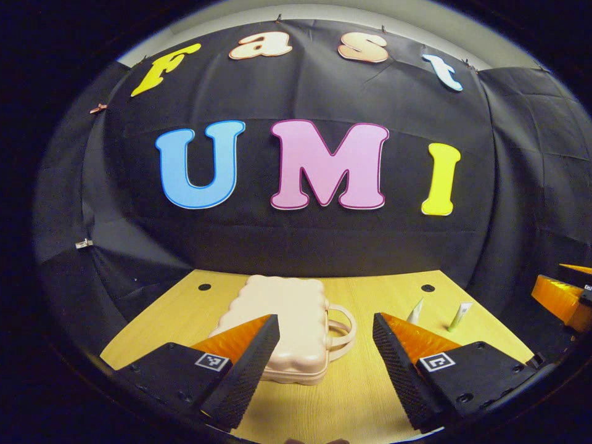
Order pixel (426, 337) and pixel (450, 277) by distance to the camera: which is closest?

pixel (426, 337)

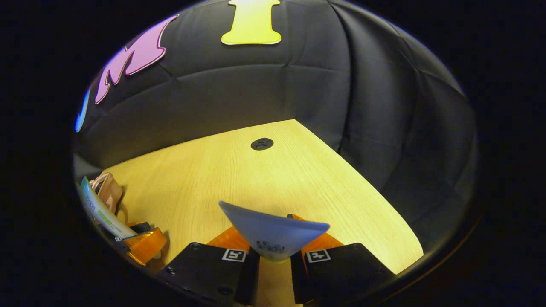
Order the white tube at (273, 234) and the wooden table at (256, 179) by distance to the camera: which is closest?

white tube

